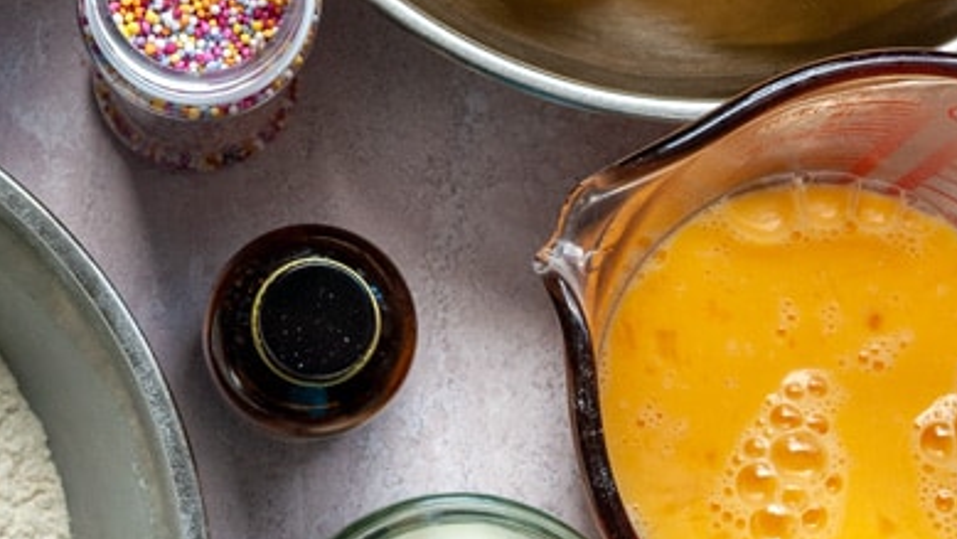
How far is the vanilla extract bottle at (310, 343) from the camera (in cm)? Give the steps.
Edges: (202, 335), (417, 335)
Actual size ≈ 4.2 cm
Size in the image = 417 - 202 = 215 px
Focal length ≈ 2060 px
Distance from the camera = focal length · actual size / size in the image = 2060 · 4.2 / 215 = 40.2 cm
